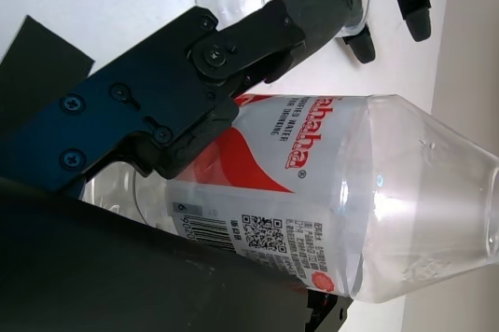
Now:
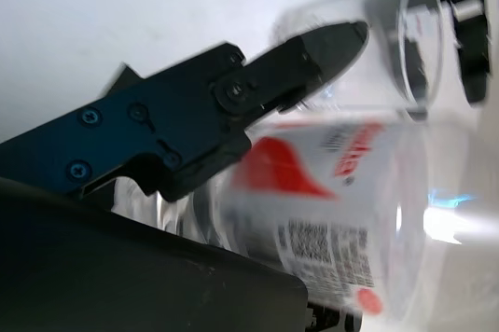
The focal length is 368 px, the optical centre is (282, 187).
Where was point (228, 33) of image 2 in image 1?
out of view
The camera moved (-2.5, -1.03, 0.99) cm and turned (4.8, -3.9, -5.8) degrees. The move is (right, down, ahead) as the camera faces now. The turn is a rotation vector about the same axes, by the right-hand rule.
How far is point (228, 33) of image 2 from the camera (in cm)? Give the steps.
Same point in image 1: out of view, so can't triangulate
Depth ~ 19.9 cm
